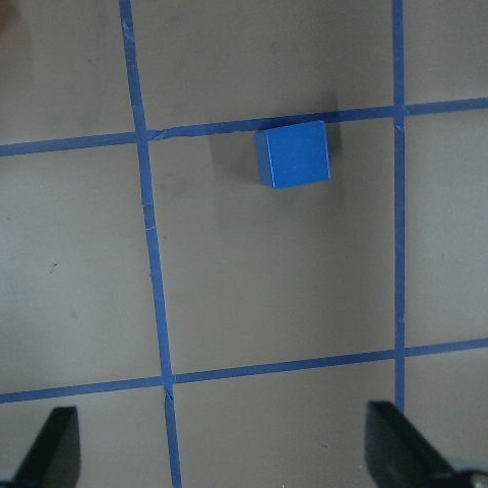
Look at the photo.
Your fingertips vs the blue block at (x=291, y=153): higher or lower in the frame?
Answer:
lower
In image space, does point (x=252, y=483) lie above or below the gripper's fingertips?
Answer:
below
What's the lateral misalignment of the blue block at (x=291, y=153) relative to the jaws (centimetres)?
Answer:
7 centimetres to the right
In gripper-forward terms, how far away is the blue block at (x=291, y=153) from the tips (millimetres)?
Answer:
238 millimetres
